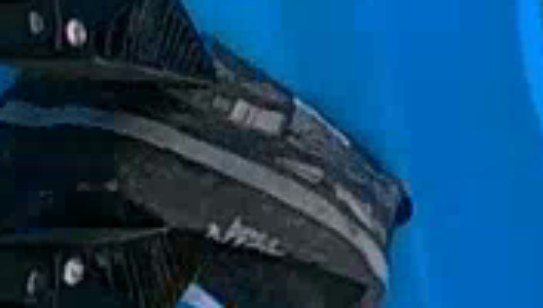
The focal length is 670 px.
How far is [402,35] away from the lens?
0.792ft

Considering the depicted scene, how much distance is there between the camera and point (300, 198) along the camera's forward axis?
0.203m

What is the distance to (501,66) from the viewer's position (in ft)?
0.700

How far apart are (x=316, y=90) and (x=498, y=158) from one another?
7.3 centimetres

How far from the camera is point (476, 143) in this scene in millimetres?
232

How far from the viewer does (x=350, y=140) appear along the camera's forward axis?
24.6 centimetres

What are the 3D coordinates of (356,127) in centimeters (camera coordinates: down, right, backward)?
(-1.0, 3.3, -25.8)

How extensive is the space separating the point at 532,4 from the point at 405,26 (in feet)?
0.163

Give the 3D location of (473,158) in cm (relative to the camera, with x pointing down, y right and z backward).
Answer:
(0.2, 7.3, -23.5)

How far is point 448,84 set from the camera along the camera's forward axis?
233 millimetres

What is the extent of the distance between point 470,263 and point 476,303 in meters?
0.017

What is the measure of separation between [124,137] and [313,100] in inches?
3.44

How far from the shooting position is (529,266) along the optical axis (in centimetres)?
22.9

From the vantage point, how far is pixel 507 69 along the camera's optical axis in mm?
212

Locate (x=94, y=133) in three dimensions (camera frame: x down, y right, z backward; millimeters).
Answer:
(-5, -44, -187)

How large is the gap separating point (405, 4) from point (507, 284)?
0.364 feet

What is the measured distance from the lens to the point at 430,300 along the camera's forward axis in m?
0.271

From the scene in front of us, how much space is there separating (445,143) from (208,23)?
9.5 centimetres
